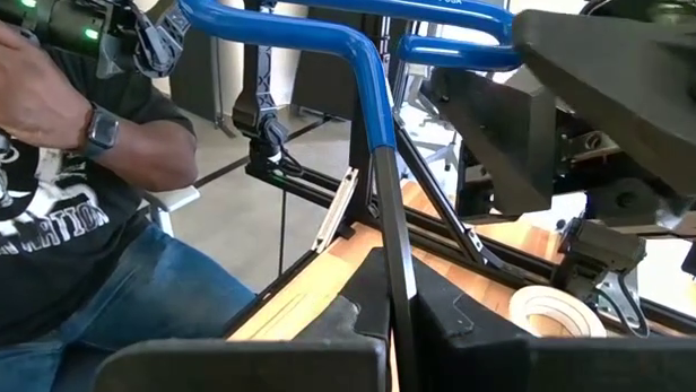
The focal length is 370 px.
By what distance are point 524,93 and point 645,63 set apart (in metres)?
0.05

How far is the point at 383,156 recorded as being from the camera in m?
0.09

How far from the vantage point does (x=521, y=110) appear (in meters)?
0.15

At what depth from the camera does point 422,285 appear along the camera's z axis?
7.8 centimetres

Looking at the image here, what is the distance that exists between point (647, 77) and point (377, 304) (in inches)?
4.23

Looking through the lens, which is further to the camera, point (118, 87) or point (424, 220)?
point (424, 220)

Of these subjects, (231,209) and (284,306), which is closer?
(284,306)

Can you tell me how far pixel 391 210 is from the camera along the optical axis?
8.7 cm

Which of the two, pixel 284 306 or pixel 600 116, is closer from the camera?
pixel 600 116

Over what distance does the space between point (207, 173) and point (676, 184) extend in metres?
2.53

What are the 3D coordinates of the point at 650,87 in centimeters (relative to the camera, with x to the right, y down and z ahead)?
(9.0, -3.2, 10.6)

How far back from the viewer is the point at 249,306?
1.649ft

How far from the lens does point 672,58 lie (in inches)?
4.36

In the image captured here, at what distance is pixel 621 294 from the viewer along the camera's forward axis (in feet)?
1.66

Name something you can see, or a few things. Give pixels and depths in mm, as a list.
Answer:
- blue handle (360, 52): 100 mm

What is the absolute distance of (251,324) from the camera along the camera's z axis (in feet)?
1.57

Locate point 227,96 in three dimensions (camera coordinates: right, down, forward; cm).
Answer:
(-99.6, -82.4, 304.9)

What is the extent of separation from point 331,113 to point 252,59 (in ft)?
7.96
